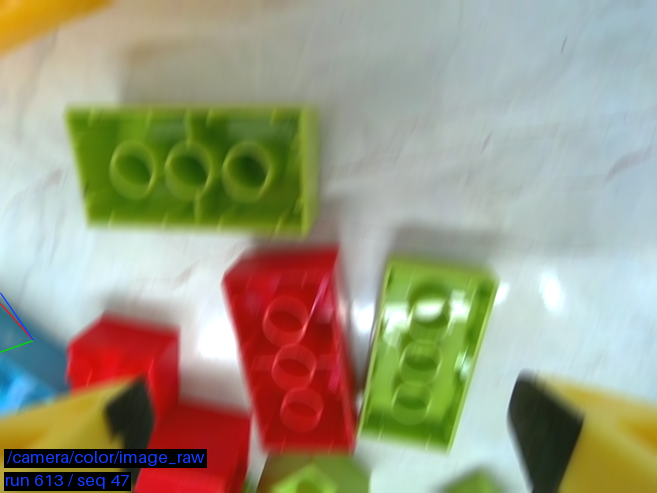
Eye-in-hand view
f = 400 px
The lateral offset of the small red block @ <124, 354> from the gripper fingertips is seven centimetres left.
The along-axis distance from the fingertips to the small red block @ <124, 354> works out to four centimetres.
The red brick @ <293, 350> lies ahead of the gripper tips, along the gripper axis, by three centimetres.
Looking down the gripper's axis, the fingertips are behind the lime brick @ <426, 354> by three centimetres.
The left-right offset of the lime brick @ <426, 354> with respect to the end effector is three centimetres right.
